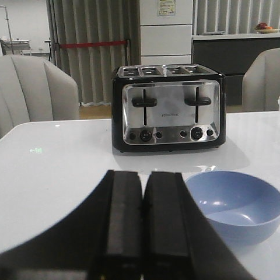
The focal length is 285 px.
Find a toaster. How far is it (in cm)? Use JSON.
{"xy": [168, 107], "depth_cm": 62.5}
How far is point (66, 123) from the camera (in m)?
0.89
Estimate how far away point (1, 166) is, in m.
0.62
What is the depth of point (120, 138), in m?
0.64
